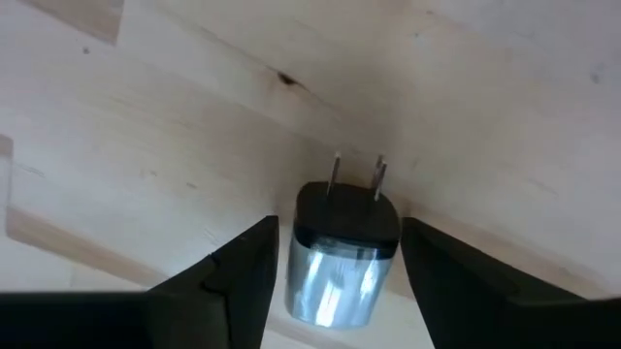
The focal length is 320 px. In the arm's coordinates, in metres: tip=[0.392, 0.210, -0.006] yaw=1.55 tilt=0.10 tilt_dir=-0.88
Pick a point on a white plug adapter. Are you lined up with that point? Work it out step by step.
White plug adapter: at (342, 254)
Spot straight below the gripper: (340, 229)
Offset right in the image ~ 0.000 m
Offset up in the image ~ 0.005 m (measured in the arm's xy plane; from this camera angle, the point appears below the landing spot)
Image right, in the arm's axes = (cos(yaw), sin(yaw)) = (cos(1.55), sin(1.55)) = (0.021, 1.000)
Image up, in the arm's axes = (-sin(yaw), cos(yaw)) = (-1.000, 0.021)
Move = offset right * image right + offset up * image up = 0.000 * (0.021, 1.000) + 0.005 * (-1.000, 0.021) = (-0.005, 0.000) m
New position = tip + move = (0.392, 0.210) + (-0.005, 0.000) = (0.387, 0.210) m
Distance to move = sqrt((-0.005)**2 + 0.000**2) = 0.005 m
Lined up (within 0.02 m)? 0.005 < 0.02, so yes
